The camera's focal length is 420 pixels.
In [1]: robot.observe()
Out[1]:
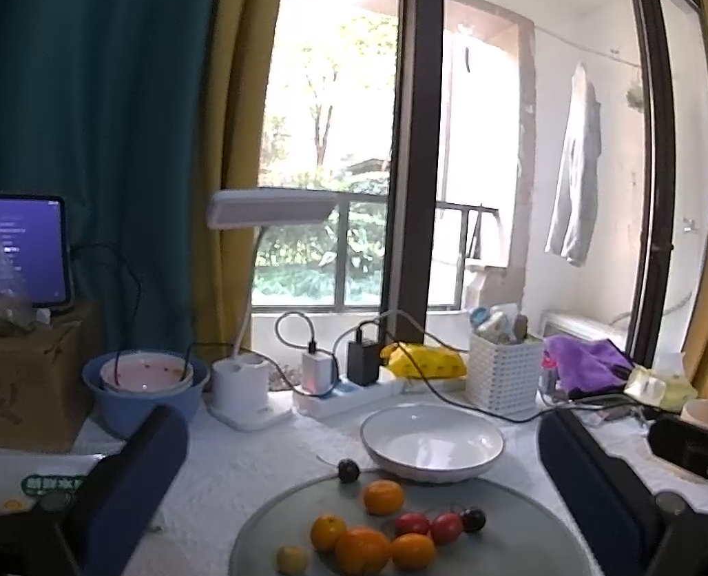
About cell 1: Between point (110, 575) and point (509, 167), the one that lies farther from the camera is point (509, 167).
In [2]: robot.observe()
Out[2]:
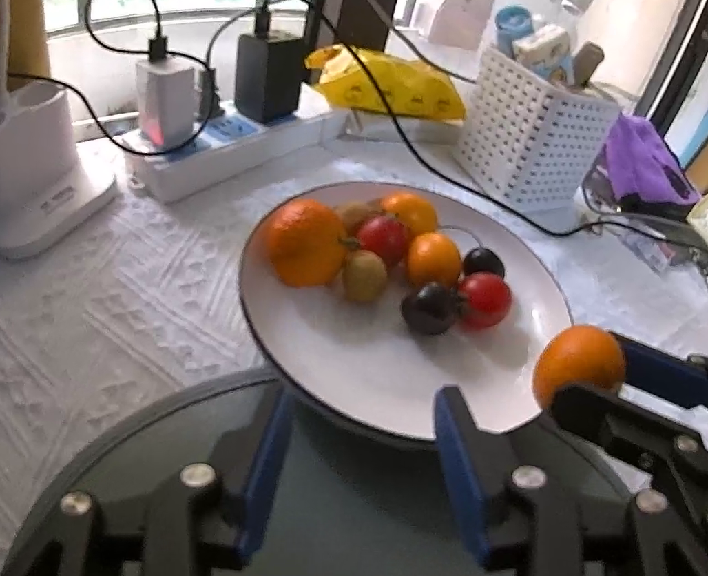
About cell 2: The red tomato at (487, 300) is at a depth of 20.9 cm.
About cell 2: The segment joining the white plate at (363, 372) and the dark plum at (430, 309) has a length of 4.4 cm.
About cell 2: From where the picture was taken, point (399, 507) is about 15.8 cm away.
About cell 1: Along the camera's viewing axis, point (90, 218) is 55.4 cm out.
